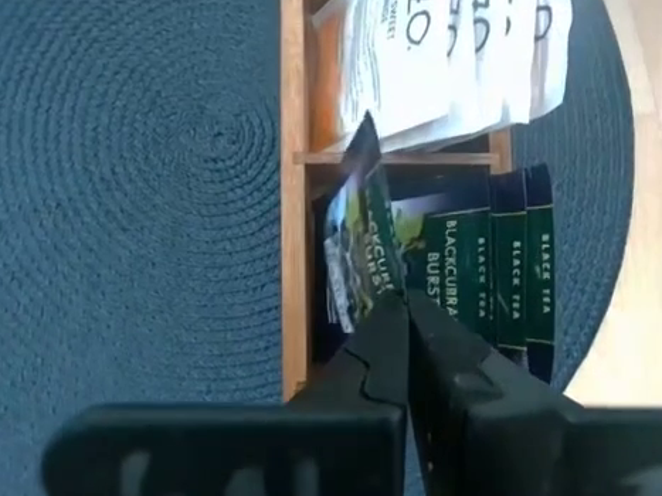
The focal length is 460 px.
Q1. Looking at this photo, is point (587, 108) farther from the camera than point (408, 335)? Reply YES or NO.
A1. YES

Q2. Looking at this photo, is point (596, 153) farther from the camera than point (498, 119)? Reply YES or NO.
A2. YES

Q3. Looking at this photo, is point (316, 132) farther from the camera than point (468, 98)? Reply YES or NO.
A3. YES

